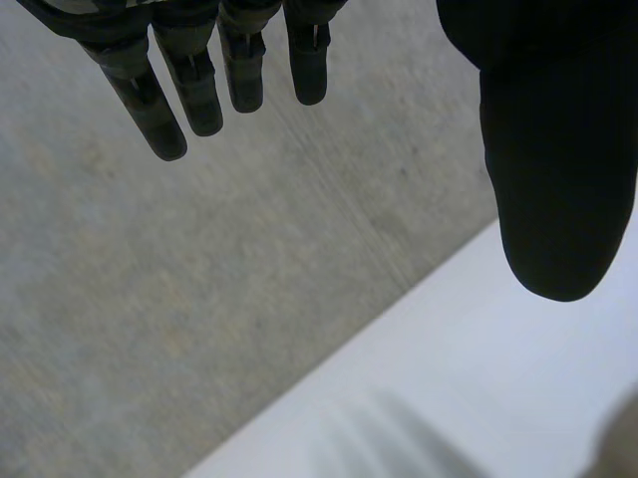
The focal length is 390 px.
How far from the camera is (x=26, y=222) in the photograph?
48.2 cm

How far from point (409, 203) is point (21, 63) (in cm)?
54.7

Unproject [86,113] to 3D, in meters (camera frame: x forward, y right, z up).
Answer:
(0.500, -0.301, 0.167)

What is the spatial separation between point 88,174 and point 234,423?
382mm

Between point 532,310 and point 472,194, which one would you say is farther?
point 472,194

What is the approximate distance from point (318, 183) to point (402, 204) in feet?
0.438

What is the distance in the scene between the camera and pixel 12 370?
47.6cm

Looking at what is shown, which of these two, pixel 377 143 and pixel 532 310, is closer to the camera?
pixel 532 310

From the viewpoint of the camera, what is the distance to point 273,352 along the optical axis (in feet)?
1.795

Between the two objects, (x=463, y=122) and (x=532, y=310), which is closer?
(x=532, y=310)

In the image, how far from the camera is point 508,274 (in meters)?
0.493

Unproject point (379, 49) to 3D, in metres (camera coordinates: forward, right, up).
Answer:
(0.594, 0.091, 0.295)

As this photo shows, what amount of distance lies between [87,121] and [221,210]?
0.203 metres

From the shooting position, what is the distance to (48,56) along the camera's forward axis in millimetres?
491

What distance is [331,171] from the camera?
1.880ft

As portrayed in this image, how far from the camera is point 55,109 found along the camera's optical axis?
49.2 centimetres

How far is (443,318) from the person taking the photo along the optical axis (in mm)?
492

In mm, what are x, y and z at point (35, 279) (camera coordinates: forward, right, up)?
(483, -355, -46)

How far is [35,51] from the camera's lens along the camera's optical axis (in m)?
0.487

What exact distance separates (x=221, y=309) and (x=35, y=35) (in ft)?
1.376

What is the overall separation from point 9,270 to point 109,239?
119mm
